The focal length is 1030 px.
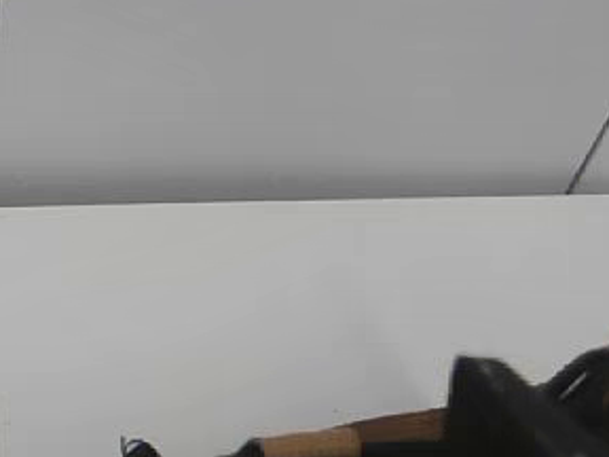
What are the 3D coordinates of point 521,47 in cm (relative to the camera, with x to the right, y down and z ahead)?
(13.1, -11.0, 64.0)

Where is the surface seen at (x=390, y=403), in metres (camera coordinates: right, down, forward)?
(0.042, 0.087, 0.532)

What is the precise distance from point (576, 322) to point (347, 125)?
0.177 m

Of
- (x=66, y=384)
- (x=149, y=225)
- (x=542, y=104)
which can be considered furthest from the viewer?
(x=542, y=104)

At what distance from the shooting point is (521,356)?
1.948 ft

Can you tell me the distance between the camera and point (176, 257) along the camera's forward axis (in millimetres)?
556

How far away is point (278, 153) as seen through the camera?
647 mm

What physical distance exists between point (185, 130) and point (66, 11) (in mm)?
113

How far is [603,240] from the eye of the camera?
2.306 feet

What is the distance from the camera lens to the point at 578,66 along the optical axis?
0.666 metres

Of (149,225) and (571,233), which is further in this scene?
(571,233)

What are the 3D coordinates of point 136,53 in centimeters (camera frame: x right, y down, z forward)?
(-9.2, -9.6, 56.0)

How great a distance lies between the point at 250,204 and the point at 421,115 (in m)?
0.131

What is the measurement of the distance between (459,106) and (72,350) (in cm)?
30.1

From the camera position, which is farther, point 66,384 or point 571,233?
point 571,233

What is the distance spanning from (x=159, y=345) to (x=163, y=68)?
0.160 m

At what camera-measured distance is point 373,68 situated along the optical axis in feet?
2.030

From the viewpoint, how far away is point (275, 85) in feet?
1.988

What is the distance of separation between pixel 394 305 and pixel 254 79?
0.496 ft

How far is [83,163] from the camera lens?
1.988ft

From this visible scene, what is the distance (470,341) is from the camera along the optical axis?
589 mm

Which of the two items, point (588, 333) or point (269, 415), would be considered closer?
point (269, 415)

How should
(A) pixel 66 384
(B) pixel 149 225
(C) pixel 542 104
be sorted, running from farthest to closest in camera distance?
(C) pixel 542 104 > (B) pixel 149 225 > (A) pixel 66 384
